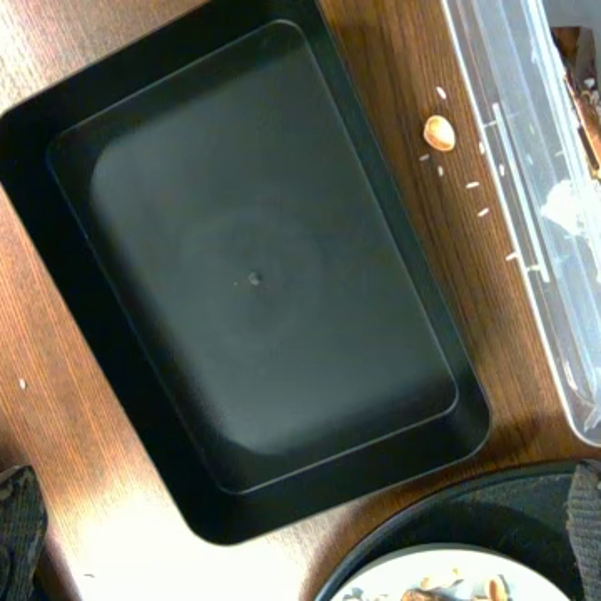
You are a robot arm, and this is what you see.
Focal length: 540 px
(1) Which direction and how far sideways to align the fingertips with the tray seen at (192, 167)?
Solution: Estimate: 6.8 centimetres left.
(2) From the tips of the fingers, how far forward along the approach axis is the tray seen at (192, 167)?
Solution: 24.5 centimetres from the fingertips.
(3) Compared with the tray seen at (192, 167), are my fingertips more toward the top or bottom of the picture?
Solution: The fingertips are closer to the bottom edge than the tray seen at (192, 167).
